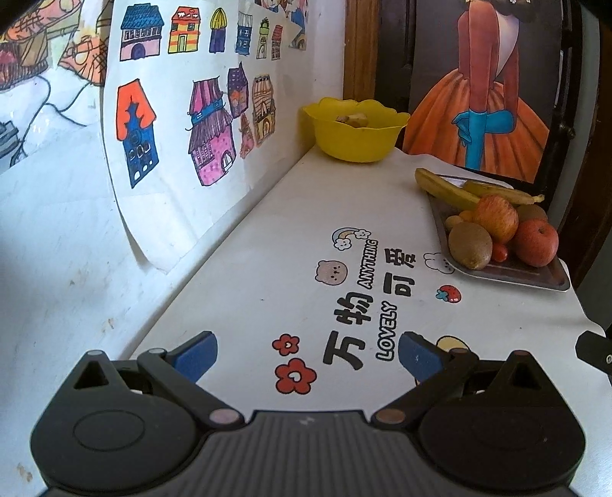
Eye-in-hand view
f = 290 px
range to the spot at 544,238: 27.7 cm
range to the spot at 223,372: 20.2 cm
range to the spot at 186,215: 24.4 cm
